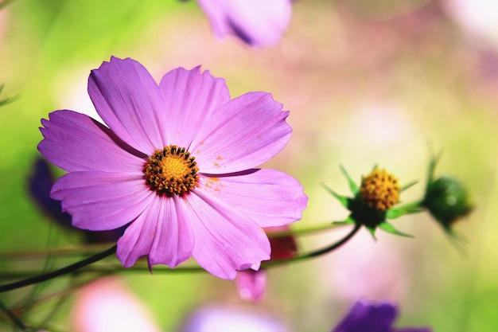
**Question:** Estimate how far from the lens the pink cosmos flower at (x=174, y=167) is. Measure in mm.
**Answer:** 243

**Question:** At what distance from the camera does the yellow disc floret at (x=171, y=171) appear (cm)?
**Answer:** 24.4

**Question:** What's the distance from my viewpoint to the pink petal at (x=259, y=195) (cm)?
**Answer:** 24.2

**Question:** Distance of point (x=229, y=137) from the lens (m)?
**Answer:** 0.246

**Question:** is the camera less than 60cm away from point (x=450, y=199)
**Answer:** yep

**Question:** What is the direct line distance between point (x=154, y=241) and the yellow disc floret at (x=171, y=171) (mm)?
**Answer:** 26

